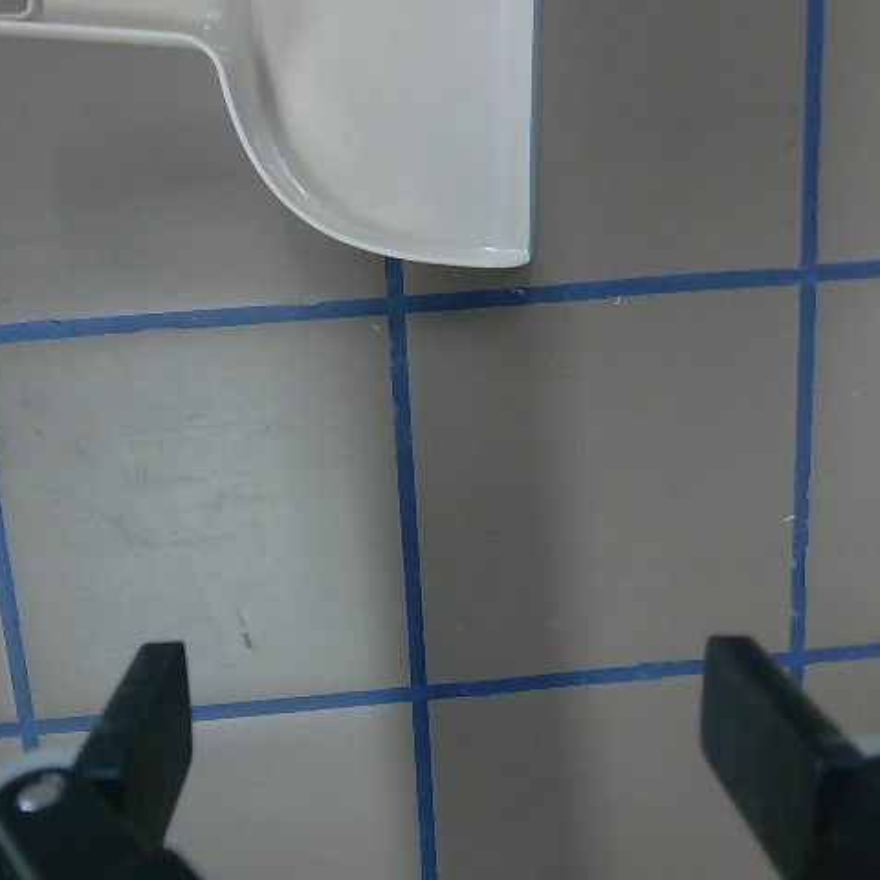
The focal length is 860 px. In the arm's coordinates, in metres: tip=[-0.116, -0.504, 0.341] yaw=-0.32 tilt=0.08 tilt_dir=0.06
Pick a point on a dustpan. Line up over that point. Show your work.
Dustpan: at (382, 114)
Going straight down, the gripper lands at: (375, 401)
Offset right in the image ≈ 0.006 m
Offset up in the image ≈ 0.156 m
Image right, in the arm's axes = (cos(yaw), sin(yaw)) = (cos(-0.32), sin(-0.32)) = (0.949, -0.315)
Image up, in the arm's axes = (-sin(yaw), cos(yaw)) = (0.315, 0.949)
Move = offset right × image right + offset up × image up = 0.006 × (0.949, -0.315) + 0.156 × (0.315, 0.949) = (0.055, 0.146) m
Target = tip + move = (-0.116, -0.504) + (0.055, 0.146) = (-0.061, -0.358) m
Distance to move = √(0.055² + 0.146²) = 0.156 m
Lined up before moving (within 0.02 m)? 0.156 ≥ 0.02, so no
